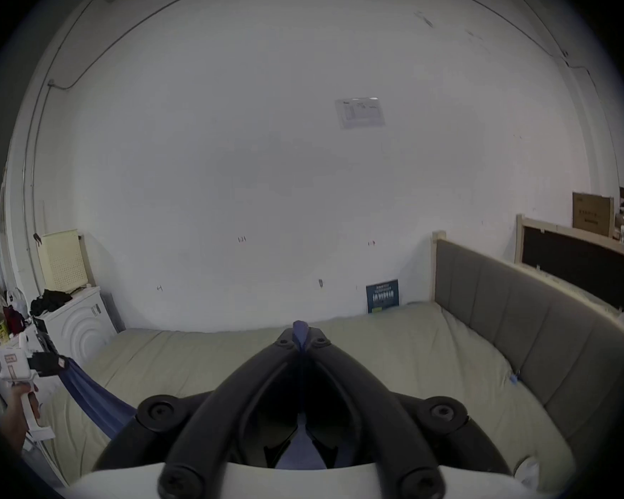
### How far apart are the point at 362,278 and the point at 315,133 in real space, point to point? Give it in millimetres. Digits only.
728

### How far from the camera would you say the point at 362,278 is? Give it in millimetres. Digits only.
978

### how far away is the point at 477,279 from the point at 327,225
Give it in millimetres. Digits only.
669

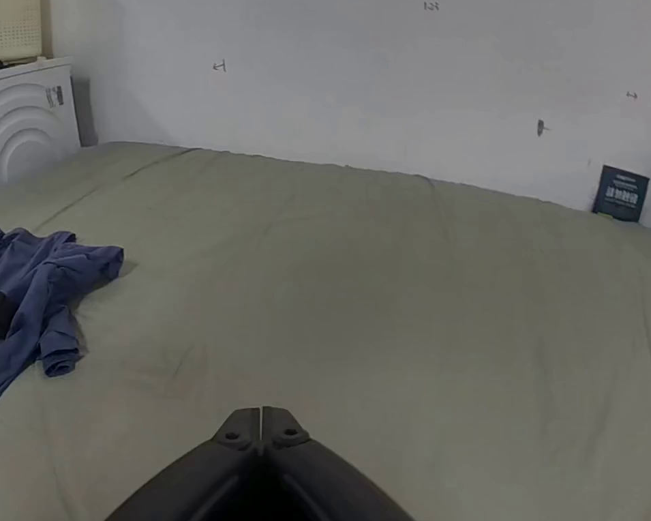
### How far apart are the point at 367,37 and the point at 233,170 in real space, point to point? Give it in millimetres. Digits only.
525

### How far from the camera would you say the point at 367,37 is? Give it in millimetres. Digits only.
959

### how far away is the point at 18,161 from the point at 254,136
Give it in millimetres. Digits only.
818

